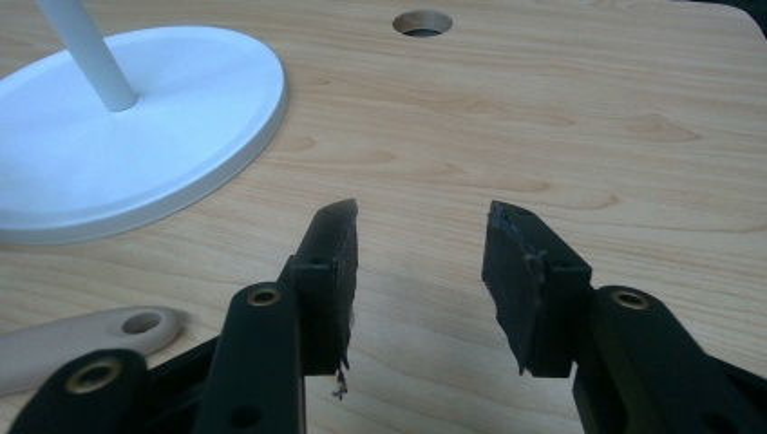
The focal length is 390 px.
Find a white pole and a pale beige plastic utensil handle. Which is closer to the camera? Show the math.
White pole: at (118, 94), depth: about 24.0 cm
Pale beige plastic utensil handle: at (140, 330), depth: about 15.4 cm
Comparison: 15.4 < 24.0
Answer: pale beige plastic utensil handle
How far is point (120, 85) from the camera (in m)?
0.24
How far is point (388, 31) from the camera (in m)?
0.31
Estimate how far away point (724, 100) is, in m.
0.24
